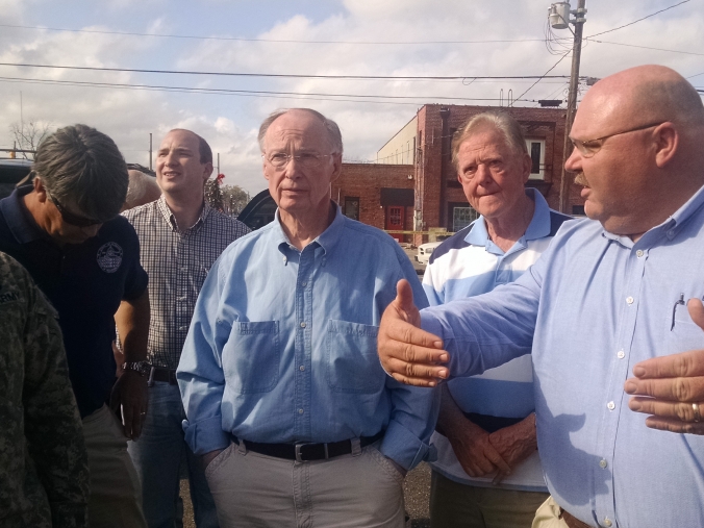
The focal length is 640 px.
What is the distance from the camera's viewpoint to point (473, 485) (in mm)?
2550

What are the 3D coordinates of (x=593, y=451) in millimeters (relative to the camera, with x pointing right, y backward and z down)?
(684, -1789, 531)

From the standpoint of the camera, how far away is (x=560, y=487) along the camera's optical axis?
1908 mm

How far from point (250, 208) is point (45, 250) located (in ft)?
11.4

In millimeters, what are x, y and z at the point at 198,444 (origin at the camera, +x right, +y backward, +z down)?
(-584, -2460, 687)

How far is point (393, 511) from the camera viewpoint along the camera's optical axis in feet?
7.81

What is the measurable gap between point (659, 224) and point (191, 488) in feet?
9.02

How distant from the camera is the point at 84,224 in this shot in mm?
2605

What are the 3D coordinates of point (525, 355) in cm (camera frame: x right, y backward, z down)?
(66, -241, 35)

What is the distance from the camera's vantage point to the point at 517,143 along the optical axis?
9.27ft

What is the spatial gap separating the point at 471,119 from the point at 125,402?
216cm

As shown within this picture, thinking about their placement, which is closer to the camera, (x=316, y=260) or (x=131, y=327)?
(x=316, y=260)

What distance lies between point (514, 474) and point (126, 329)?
2000 millimetres

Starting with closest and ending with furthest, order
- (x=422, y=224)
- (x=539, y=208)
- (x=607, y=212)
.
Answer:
1. (x=607, y=212)
2. (x=539, y=208)
3. (x=422, y=224)

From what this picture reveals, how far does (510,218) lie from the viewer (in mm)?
2777

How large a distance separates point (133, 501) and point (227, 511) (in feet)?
1.87

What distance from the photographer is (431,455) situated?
2.53 metres

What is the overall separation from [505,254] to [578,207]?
94.2 feet

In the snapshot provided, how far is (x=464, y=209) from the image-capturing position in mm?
35483

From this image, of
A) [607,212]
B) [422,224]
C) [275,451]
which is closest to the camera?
[607,212]

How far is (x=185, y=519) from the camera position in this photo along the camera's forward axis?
14.0 feet

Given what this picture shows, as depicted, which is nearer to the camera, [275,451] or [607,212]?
[607,212]
